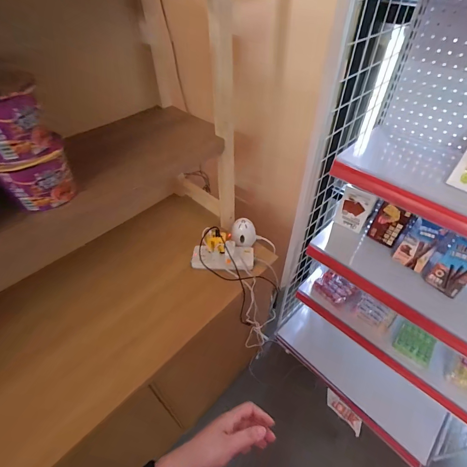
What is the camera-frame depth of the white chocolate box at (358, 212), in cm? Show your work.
Opposite edges: (363, 190), (347, 228)
Physical size parallel to the image plane ≈ 13.2 cm
Size in pixels = sqrt((363 - 347)^2 + (228 - 190)^2) = 41 px
Focal length ≈ 290 px
Depth = focal length * physical size / size in pixels = 290 * 13.2 / 41 = 93.4 cm
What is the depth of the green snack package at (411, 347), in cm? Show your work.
Opposite edges: (396, 332), (432, 355)
Physical size parallel to the image plane ≈ 14.0 cm
Size in pixels = sqrt((432 - 396)^2 + (355 - 332)^2) = 43 px
Depth = focal length * physical size / size in pixels = 290 * 14.0 / 43 = 94.4 cm
